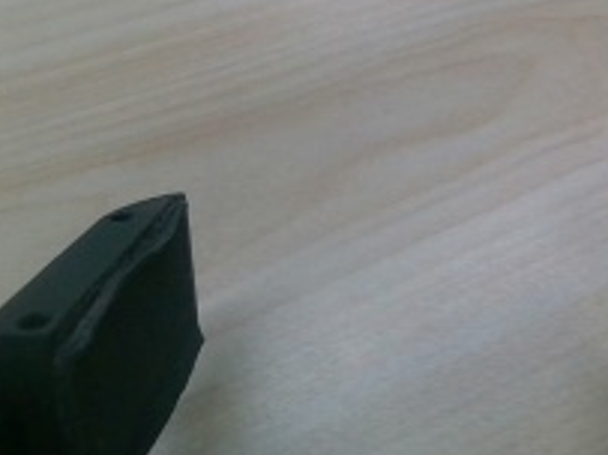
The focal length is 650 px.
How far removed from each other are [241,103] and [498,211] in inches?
2.38

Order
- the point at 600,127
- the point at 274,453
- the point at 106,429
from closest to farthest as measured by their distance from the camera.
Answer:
the point at 106,429 < the point at 274,453 < the point at 600,127

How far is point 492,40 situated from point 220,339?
3.64 inches

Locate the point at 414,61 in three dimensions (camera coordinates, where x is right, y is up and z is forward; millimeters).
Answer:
(26, 39, 147)

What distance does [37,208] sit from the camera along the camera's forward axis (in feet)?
0.444

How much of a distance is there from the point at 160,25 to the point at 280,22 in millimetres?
28

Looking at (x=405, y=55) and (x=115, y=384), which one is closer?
(x=115, y=384)

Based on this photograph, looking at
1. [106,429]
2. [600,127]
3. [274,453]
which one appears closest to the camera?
[106,429]

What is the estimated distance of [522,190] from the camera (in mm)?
131

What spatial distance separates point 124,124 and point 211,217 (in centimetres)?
3.1

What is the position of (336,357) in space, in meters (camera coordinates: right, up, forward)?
(0.006, -0.023, 0.118)

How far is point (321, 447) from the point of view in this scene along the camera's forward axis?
111 millimetres

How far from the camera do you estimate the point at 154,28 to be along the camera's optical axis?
15.6 cm

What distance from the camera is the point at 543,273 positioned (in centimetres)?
12.2

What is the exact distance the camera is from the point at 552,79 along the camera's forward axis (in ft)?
0.469

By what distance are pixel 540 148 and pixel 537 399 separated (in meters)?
0.054

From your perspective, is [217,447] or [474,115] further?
[474,115]

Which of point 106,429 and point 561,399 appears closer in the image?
point 106,429

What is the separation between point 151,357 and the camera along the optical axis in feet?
0.267

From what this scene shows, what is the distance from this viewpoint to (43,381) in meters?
0.065

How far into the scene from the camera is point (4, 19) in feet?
0.522

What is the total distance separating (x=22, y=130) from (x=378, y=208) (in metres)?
0.078

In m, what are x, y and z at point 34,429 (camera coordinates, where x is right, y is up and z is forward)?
(-0.025, -0.019, 0.066)
